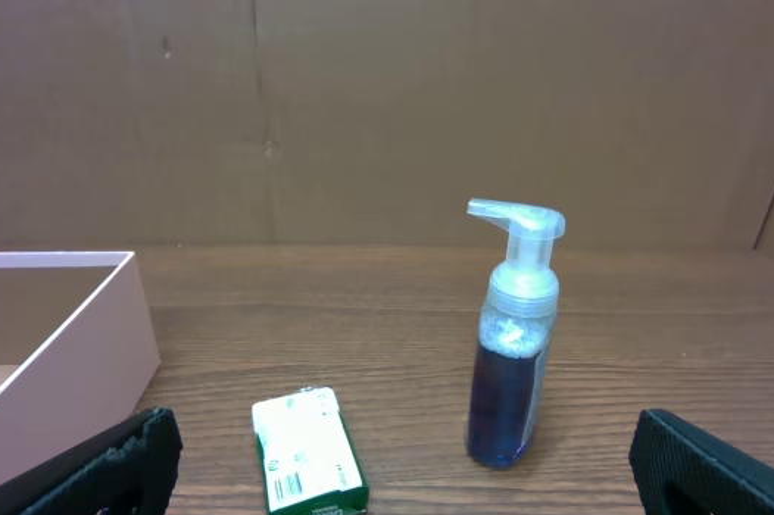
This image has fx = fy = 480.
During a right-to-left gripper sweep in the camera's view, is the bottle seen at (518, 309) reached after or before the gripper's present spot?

Before.

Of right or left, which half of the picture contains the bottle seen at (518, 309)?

Right.

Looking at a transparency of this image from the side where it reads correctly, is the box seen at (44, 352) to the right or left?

Left.

